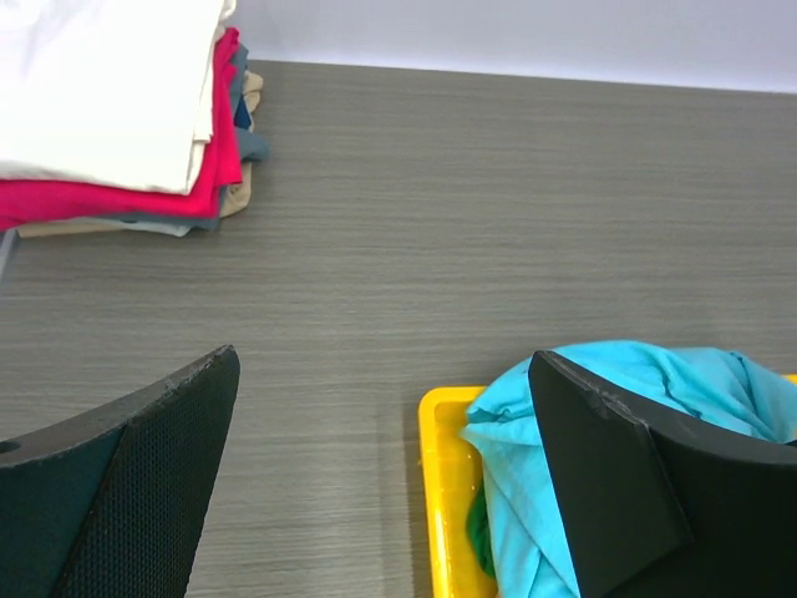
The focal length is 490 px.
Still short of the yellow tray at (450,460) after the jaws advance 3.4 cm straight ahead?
Yes.
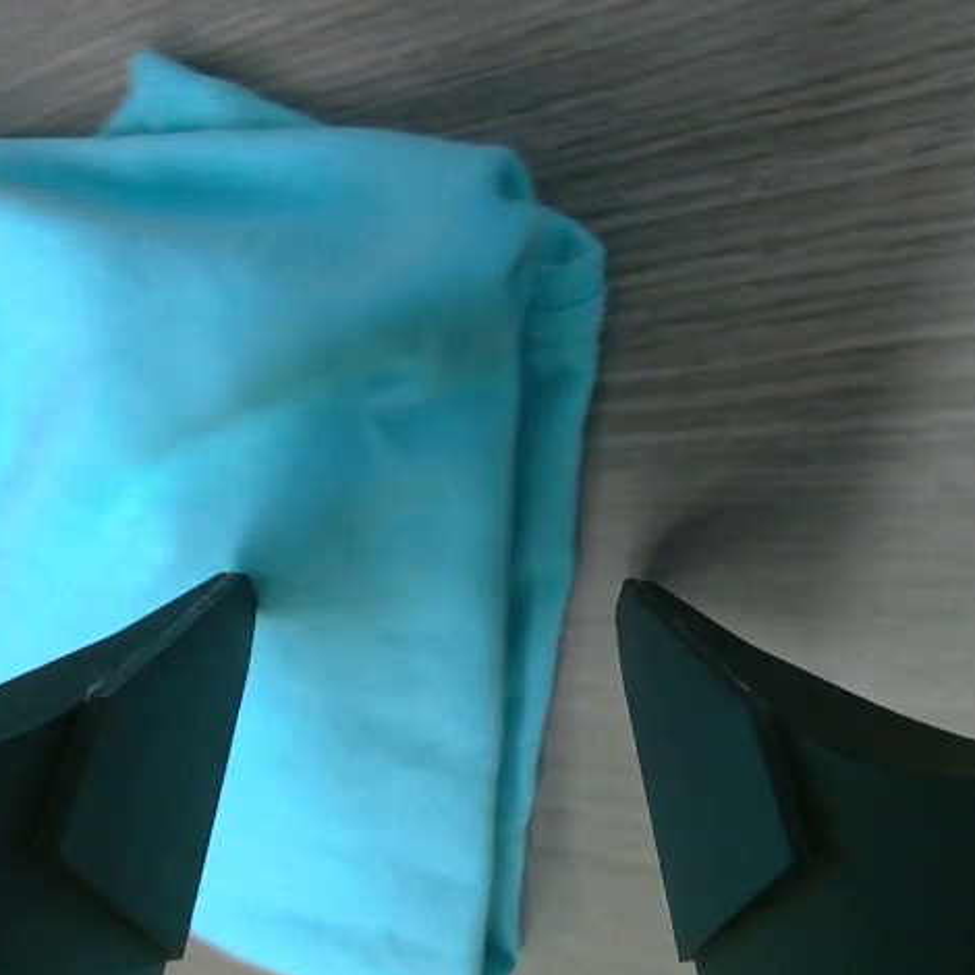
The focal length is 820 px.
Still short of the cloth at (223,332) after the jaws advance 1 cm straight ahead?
Yes.
